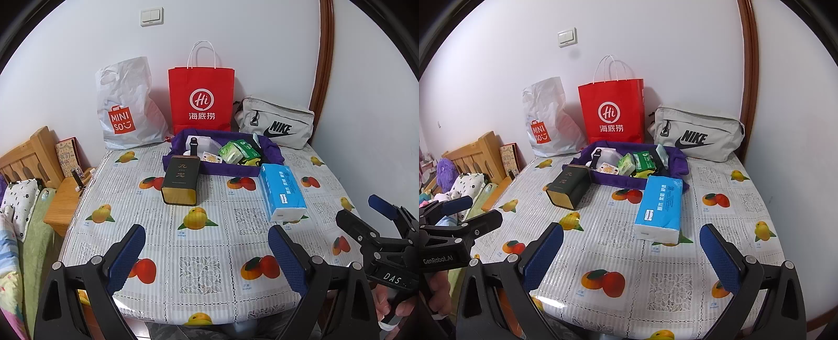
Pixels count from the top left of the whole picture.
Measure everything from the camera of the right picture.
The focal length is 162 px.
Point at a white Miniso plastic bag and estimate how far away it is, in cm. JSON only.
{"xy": [547, 123], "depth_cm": 52.0}
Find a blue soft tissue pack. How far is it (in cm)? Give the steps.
Location: (661, 207)
Edges: (638, 209), (681, 211)
Size in pixels = sqrt((681 - 638)**2 + (211 - 209)**2) = 43 px
Real size ~ 8.7 cm
Depth = focal length * real size / size in pixels = 162 * 8.7 / 43 = 32.8 cm
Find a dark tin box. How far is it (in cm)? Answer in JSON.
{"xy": [569, 187], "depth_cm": 38.6}
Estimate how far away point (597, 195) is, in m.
0.448
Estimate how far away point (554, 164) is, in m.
0.601
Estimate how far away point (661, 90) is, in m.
0.607
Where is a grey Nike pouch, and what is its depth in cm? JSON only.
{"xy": [697, 136], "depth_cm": 53.0}
